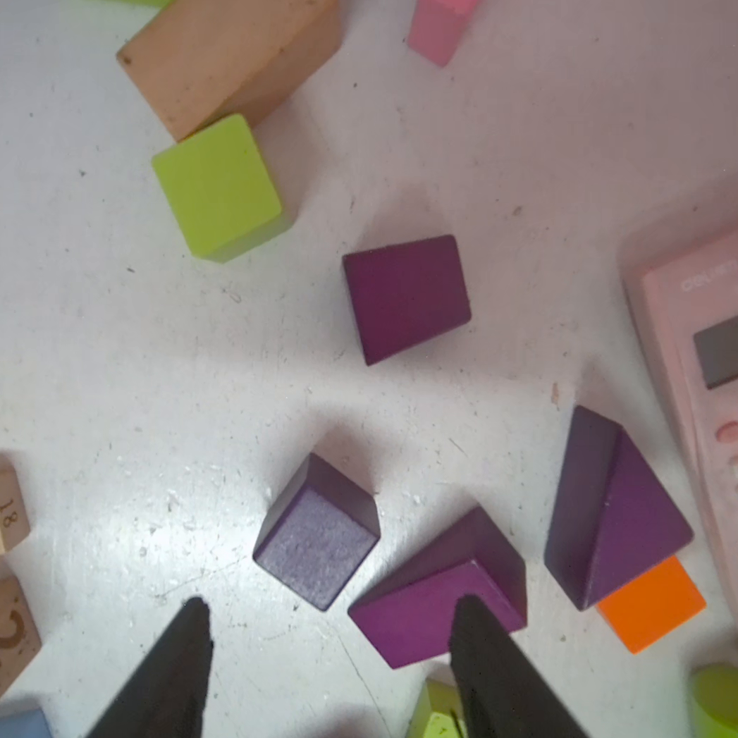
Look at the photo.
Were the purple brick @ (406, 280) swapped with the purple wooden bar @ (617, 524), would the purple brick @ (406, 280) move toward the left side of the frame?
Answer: No.
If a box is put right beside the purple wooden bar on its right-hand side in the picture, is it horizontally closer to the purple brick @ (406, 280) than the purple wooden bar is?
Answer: No.
